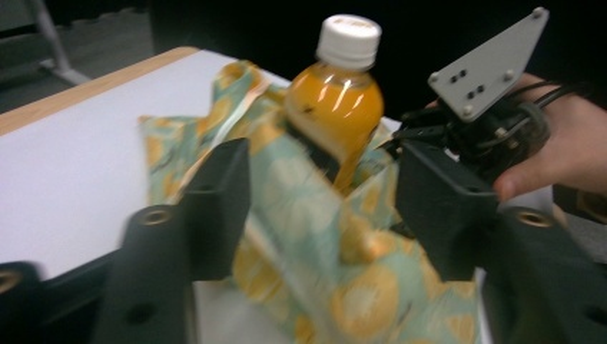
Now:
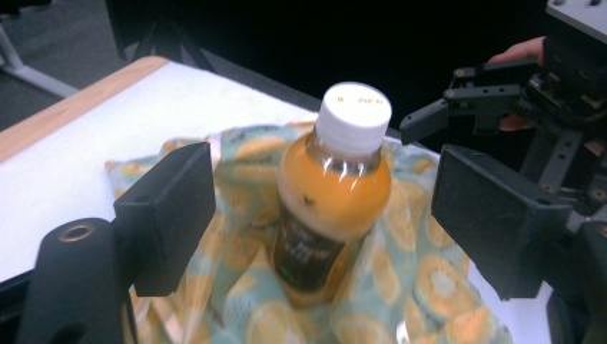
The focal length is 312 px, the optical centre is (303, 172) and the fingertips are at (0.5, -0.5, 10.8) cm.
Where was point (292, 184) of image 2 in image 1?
[297, 98]
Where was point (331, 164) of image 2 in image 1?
[331, 80]
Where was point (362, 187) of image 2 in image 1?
[355, 98]
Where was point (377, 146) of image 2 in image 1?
[369, 62]
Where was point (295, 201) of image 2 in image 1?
[298, 112]
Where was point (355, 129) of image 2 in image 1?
[351, 40]
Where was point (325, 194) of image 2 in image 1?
[325, 103]
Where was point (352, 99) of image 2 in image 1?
[348, 22]
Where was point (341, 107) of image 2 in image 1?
[339, 26]
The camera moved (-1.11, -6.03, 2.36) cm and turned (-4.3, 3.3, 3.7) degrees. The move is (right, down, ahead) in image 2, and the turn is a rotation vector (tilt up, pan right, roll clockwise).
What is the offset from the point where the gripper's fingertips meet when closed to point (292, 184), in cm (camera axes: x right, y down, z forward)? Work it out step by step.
Match in image 1: (297, 98)
Lens distortion: small
With the camera's turn undone = (297, 98) rotated by (4.3, -3.3, -3.7) degrees = (273, 74)
Shift in y = 74 - 184 = -110 px
Pixels from centre = 74 - 172 = -98 px
Depth = (focal length · move down - pixels from centre · move ahead) / shift = (312 · (-6.03) - (-98) · 2.36) / (-110) = (-1881.36 - (-231.28)) / (-110) = -1650.08 / (-110) = 15.0 cm
Right of the camera = (x - centre x) · depth / focal length = (292 - 303) · 15.0 / 312 = -0.5 cm
Down from the camera = (y - centre y) · depth / focal length = (184 - 172) · 15.0 / 312 = 0.6 cm
Offset = (right, down, depth) - fingertips = (-0.5, 0.6, 15.0) - (0.5, -0.5, 10.8) = (-1.0, 1.1, 4.2) cm
Between the fingers? no
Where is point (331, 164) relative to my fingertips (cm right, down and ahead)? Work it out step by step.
Match in image 1: (331, 80)
Lens distortion: small
With the camera's turn undone = (331, 80) rotated by (4.3, -3.3, -3.7) degrees = (307, 53)
Shift in y = 53 - 164 = -111 px
Pixels from centre = 53 - 172 = -119 px
Depth = (focal length · move down - pixels from centre · move ahead) / shift = (312 · (-6.03) - (-119) · 2.36) / (-111) = (-1881.36 - (-280.84)) / (-111) = -1600.52 / (-111) = 14.4 cm
Right of the camera = (x - centre x) · depth / focal length = (331 - 303) · 14.4 / 312 = 1.3 cm
Down from the camera = (y - centre y) · depth / focal length = (164 - 172) · 14.4 / 312 = -0.4 cm
Offset = (right, down, depth) - fingertips = (1.3, -0.4, 14.4) - (0.5, -0.5, 10.8) = (0.8, 0.1, 3.6) cm
Between the fingers? no
